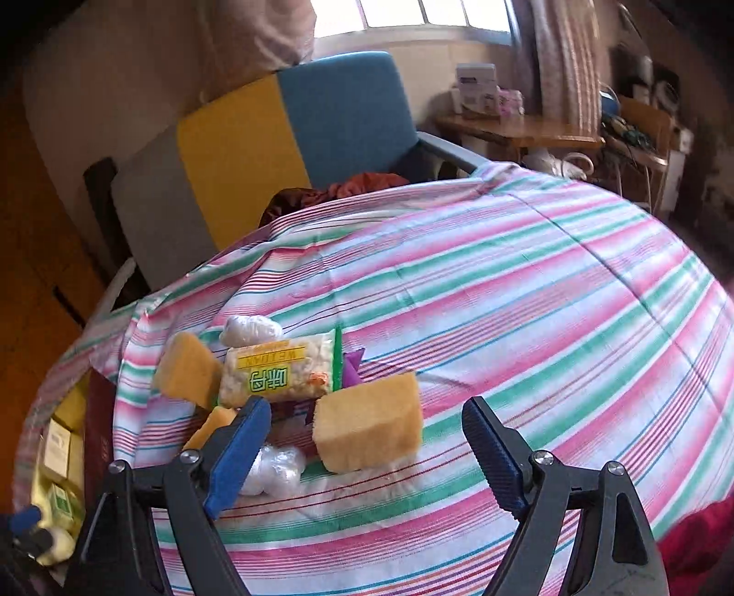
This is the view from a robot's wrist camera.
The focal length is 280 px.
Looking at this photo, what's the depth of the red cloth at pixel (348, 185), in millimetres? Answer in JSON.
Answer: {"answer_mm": 553}
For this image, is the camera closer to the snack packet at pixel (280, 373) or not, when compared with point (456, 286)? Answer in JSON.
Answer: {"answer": true}
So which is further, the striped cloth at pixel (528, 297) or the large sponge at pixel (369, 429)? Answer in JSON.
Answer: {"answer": "striped cloth"}
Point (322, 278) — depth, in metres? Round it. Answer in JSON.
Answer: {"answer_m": 0.34}
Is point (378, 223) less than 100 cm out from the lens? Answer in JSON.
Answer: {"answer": true}
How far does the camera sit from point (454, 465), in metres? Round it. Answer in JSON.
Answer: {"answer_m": 0.17}
